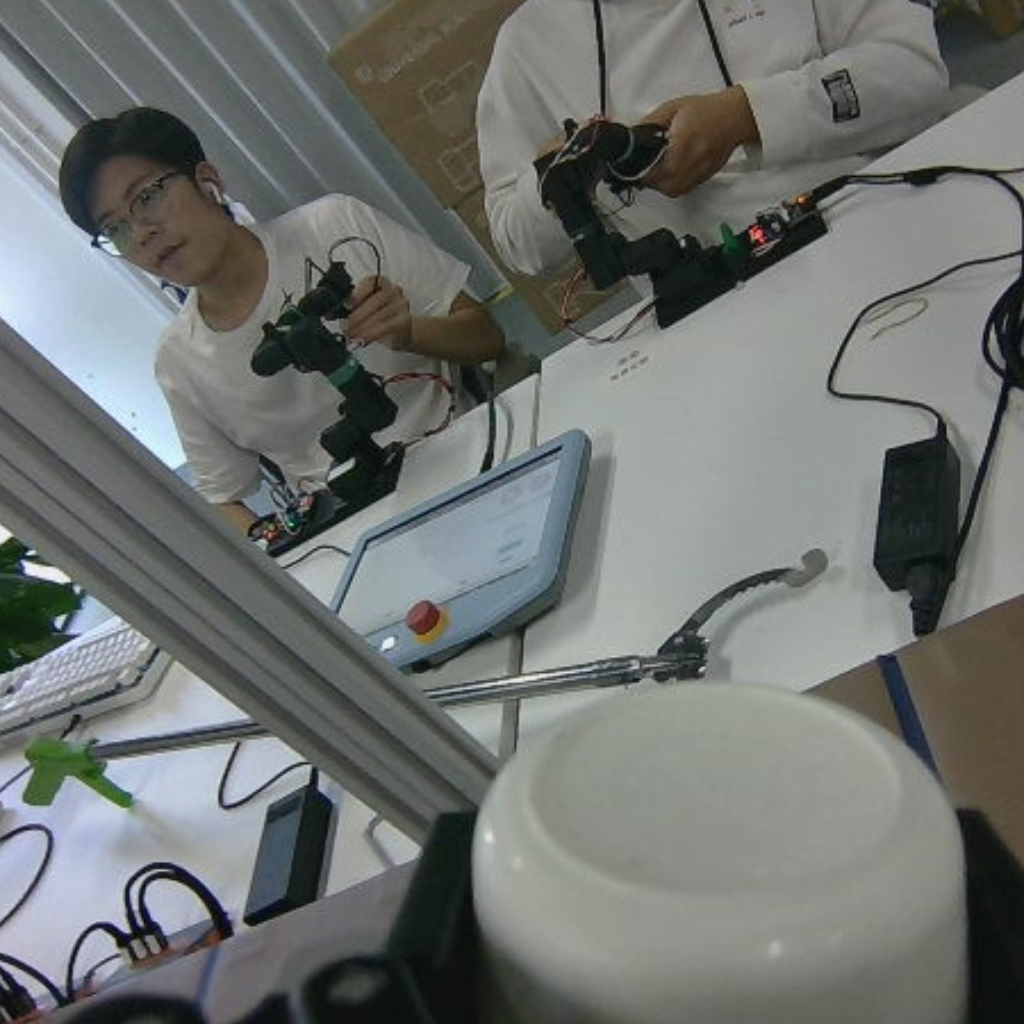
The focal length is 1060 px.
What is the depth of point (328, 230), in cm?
149.3
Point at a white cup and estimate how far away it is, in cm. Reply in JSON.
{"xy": [702, 854], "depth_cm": 11.4}
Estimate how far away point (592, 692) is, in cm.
76.4
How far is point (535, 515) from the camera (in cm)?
93.0
